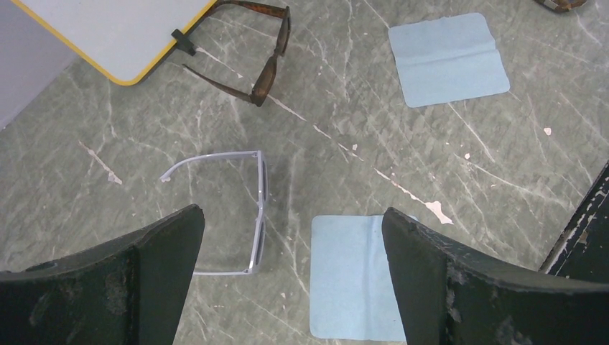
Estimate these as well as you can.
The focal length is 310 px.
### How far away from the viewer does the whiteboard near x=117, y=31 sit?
416 millimeters

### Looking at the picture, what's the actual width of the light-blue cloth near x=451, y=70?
140 millimeters

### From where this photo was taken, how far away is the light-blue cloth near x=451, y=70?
425 millimeters

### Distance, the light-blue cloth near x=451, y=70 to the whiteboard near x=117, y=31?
459 millimeters

